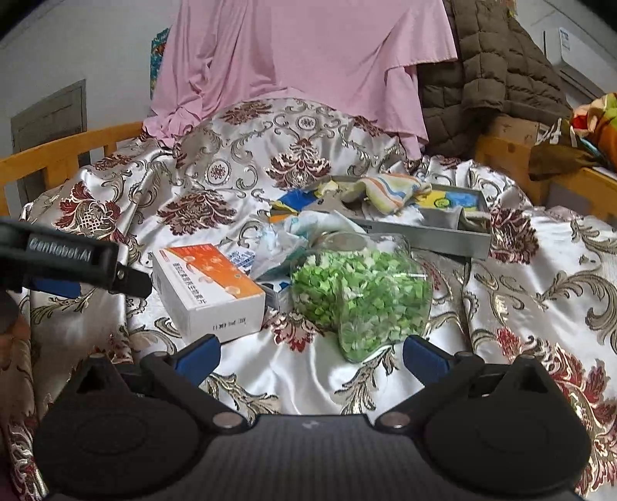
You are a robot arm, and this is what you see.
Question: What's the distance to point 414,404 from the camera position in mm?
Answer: 62 mm

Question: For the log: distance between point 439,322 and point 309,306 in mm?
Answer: 134 mm

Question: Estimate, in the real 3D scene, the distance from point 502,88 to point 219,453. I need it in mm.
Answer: 876 mm

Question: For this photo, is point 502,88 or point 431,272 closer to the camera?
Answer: Point 431,272

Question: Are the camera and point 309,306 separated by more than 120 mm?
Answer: Yes

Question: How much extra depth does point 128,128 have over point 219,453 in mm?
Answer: 697 mm

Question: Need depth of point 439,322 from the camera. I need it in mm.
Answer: 267 mm

